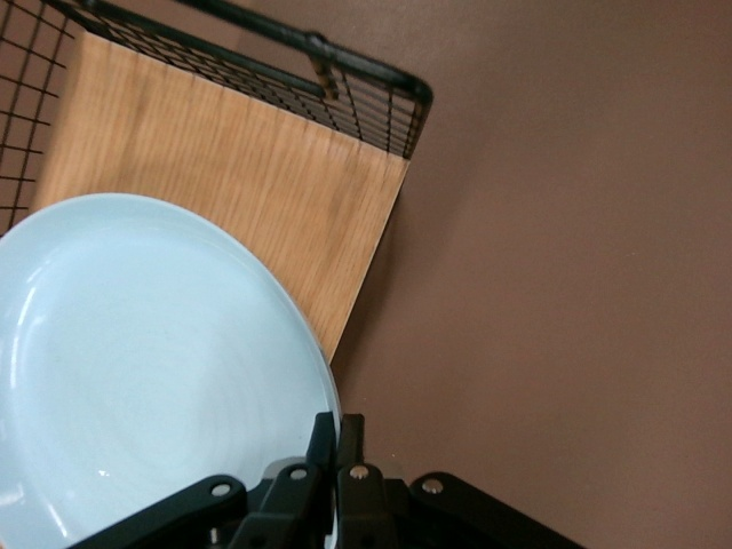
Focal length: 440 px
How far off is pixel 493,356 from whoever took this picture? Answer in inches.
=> 14.2
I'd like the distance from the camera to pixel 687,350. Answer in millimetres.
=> 356
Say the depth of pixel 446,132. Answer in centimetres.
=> 33.8
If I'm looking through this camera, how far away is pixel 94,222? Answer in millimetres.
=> 163
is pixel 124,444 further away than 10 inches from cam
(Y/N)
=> N
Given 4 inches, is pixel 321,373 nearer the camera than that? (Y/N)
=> N
